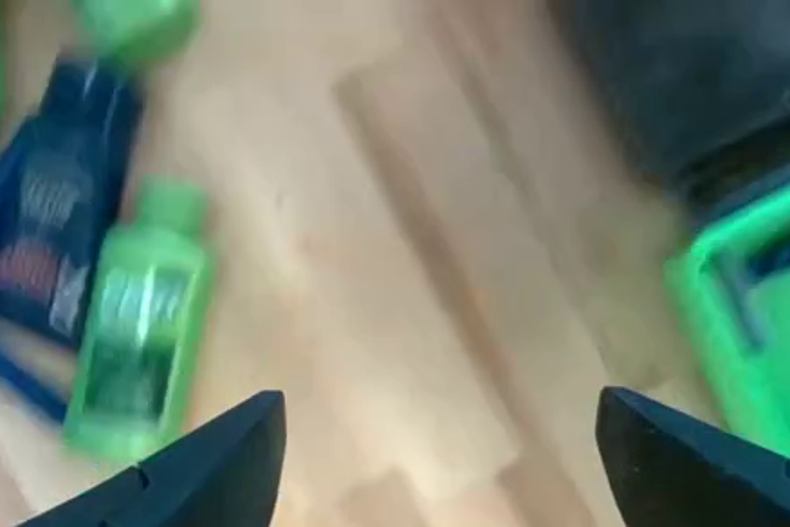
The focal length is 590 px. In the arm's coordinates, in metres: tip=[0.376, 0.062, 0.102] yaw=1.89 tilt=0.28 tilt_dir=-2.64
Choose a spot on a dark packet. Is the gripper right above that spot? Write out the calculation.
Dark packet: pixel (51, 206)
Going straight down, the gripper lands at: (444, 350)
Error right in the picture ~ -0.136 m
Error up in the picture ~ 0.052 m
Picture right, in the arm's axes = (cos(yaw), sin(yaw)) = (cos(1.89), sin(1.89)) = (-0.314, 0.949)
Picture up, in the arm's axes = (-sin(yaw), cos(yaw)) = (-0.949, -0.314)
Move = error right * picture right + error up * picture up = -0.136 * (-0.314, 0.949) + 0.052 * (-0.949, -0.314) = (-0.007, -0.145) m
New position = tip + move = (0.376, 0.062) + (-0.007, -0.145) = (0.369, -0.083) m
Length of the move = sqrt((-0.007)**2 + (-0.145)**2) = 0.145 m
Lined up (within 0.02 m)? 0.145 >= 0.02, so no
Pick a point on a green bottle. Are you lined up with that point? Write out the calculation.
Green bottle: pixel (141, 332)
Going straight down, the gripper lands at: (444, 350)
Error right in the picture ~ -0.102 m
Error up in the picture ~ 0.009 m
Picture right, in the arm's axes = (cos(yaw), sin(yaw)) = (cos(1.89), sin(1.89)) = (-0.314, 0.949)
Picture up, in the arm's axes = (-sin(yaw), cos(yaw)) = (-0.949, -0.314)
Move = error right * picture right + error up * picture up = -0.102 * (-0.314, 0.949) + 0.009 * (-0.949, -0.314) = (0.023, -0.100) m
New position = tip + move = (0.376, 0.062) + (0.023, -0.100) = (0.399, -0.038) m
Length of the move = sqrt(0.023**2 + (-0.100)**2) = 0.103 m
Lined up (within 0.02 m)? 0.103 >= 0.02, so no
